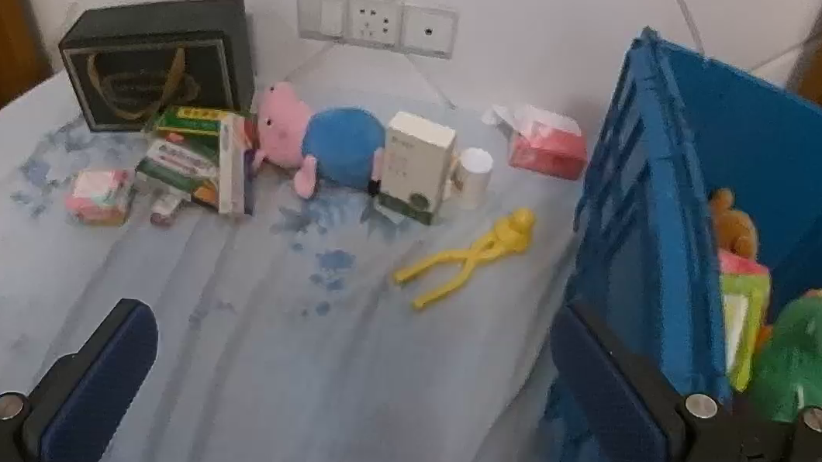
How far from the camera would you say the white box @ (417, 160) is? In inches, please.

About 21.9 inches.

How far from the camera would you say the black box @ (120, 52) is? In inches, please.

About 24.3 inches.

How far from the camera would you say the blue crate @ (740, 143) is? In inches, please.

About 16.9 inches.

